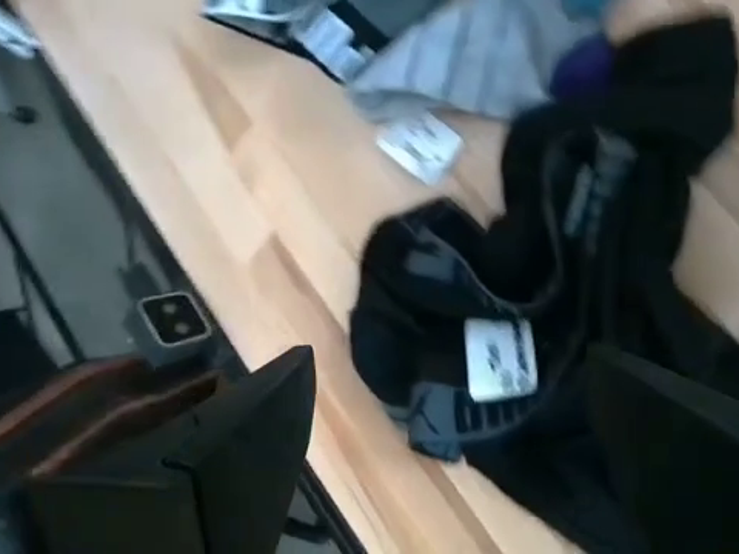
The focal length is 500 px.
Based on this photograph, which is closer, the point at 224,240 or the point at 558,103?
the point at 558,103

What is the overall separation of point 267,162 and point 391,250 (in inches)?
5.36

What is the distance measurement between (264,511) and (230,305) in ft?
1.103

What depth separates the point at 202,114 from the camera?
15.59 inches

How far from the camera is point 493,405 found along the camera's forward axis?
0.804 feet

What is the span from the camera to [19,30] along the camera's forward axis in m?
0.494

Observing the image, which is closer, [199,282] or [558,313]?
[558,313]

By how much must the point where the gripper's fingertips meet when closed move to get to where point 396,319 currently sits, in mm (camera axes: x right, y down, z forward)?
(-3, 7, 189)

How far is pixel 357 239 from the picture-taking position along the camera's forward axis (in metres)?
0.337

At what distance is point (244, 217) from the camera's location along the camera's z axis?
0.386m

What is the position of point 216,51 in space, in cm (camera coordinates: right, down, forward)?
(-11.4, -16.8, 38.2)

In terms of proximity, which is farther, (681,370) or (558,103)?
(558,103)

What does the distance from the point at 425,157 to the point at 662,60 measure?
0.134 m

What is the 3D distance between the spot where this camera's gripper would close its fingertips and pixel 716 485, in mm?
53

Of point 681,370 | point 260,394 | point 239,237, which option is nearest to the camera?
point 260,394

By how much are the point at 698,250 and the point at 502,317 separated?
0.103 m

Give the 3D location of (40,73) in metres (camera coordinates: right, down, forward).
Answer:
(-0.310, -0.193, 0.497)

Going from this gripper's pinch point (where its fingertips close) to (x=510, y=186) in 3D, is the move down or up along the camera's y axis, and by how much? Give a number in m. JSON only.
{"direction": "up", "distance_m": 0.063}

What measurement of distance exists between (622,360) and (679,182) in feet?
0.527

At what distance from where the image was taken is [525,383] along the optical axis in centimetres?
23.8

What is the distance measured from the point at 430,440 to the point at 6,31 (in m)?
0.537

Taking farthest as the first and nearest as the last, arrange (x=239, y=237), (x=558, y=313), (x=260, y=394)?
(x=239, y=237) > (x=558, y=313) > (x=260, y=394)

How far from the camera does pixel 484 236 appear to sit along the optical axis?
0.848 ft

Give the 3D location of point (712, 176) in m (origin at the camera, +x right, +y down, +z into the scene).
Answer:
(0.168, -0.049, 0.230)

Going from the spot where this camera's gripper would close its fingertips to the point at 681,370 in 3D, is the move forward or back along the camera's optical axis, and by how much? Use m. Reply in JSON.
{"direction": "forward", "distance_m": 0.092}

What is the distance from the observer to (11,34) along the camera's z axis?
1.614 feet

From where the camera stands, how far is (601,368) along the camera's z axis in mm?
95
